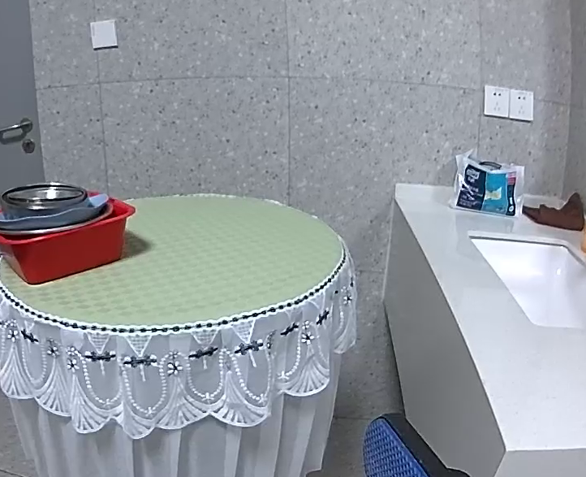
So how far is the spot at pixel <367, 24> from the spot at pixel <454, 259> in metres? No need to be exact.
0.8 metres or so.
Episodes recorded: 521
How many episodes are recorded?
521 episodes
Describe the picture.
A round table with a green top and white lace skirt holds a red tub of stacked dishes, beside a white counter with a sink and a plastic-wrapped package.
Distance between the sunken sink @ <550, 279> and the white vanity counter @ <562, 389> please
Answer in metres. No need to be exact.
Roughly 0.6 metres.
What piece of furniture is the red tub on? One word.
Table
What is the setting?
It is an indoor room with grey speckled wall tiles.
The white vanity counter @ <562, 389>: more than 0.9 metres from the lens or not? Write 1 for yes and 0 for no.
0
